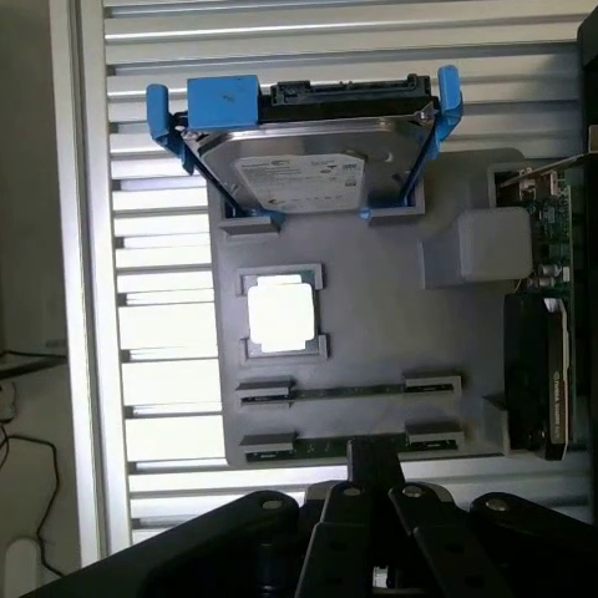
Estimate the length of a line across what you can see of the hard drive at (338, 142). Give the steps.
Physical size ≈ 11.3 cm
Opposite edges: (170, 150), (445, 137)
Size in the image = √((445 − 170)² + (150 − 137)²) = 275 px
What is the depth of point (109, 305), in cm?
34.3
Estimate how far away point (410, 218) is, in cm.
31.3
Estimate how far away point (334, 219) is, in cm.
33.3
